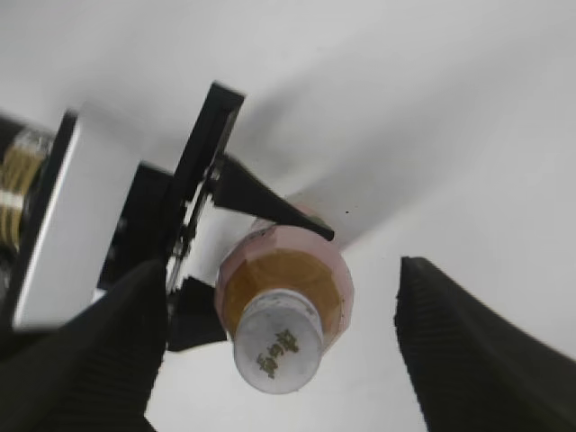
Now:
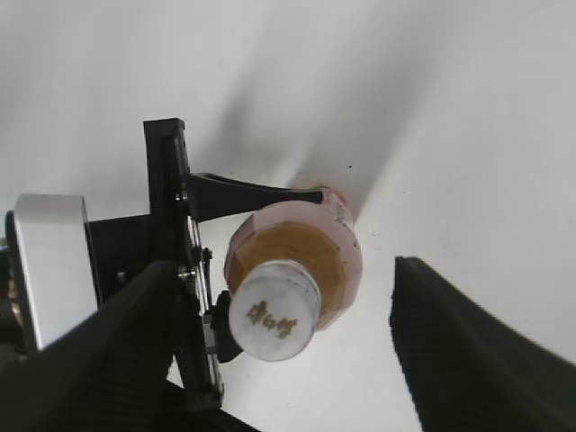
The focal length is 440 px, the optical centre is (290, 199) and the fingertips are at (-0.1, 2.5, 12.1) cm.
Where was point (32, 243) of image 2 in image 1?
[83, 154]
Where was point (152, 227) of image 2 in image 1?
[170, 190]
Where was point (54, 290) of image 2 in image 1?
[78, 212]
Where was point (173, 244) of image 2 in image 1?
[179, 215]
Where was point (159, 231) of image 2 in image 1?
[174, 198]
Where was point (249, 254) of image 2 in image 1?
[263, 270]
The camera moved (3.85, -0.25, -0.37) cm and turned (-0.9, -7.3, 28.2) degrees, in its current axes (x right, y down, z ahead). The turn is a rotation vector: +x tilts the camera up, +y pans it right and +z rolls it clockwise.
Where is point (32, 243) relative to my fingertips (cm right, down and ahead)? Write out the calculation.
Same point in image 1: (83, 154)
Lens distortion: small
Without the rotation = (83, 154) rotated by (0.9, 7.3, -28.2) degrees = (147, 235)
Parallax in x = 147 - 32 = 115 px
Pixels from centre = 147 - 290 = -143 px
Depth = (focal length * move right - pixels from centre * move ahead) / parallax = (440 * 3.85 - (-143) * (-0.37)) / 115 = (1694 - 52.91) / 115 = 1641.09 / 115 = 14.3 cm
Right of the camera = (x - centre x) * depth / focal length = (32 - 290) * 14.3 / 440 = -8.4 cm
Down from the camera = (y - centre y) * depth / focal length = (243 - 199) * 14.3 / 440 = 1.4 cm
Offset = (right, down, depth) - fingertips = (-8.4, 1.4, 14.3) - (-0.1, 2.5, 12.1) = (-8.3, -1.1, 2.2) cm
If I closed now, would that point be between the fingertips? no
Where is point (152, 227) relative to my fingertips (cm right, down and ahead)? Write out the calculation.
Same point in image 1: (170, 190)
Lens distortion: small
Without the rotation = (170, 190) rotated by (0.9, 7.3, -28.2) degrees = (234, 227)
Parallax in x = 234 - 152 = 82 px
Pixels from centre = 234 - 290 = -56 px
Depth = (focal length * move right - pixels from centre * move ahead) / parallax = (440 * 3.85 - (-56) * (-0.37)) / 82 = (1694 - 20.72) / 82 = 1673.28 / 82 = 20.4 cm
Right of the camera = (x - centre x) * depth / focal length = (152 - 290) * 20.4 / 440 = -6.4 cm
Down from the camera = (y - centre y) * depth / focal length = (227 - 199) * 20.4 / 440 = 1.3 cm
Offset = (right, down, depth) - fingertips = (-6.4, 1.3, 20.4) - (-0.1, 2.5, 12.1) = (-6.3, -1.2, 8.3) cm
If I closed now, would that point be between the fingertips? no
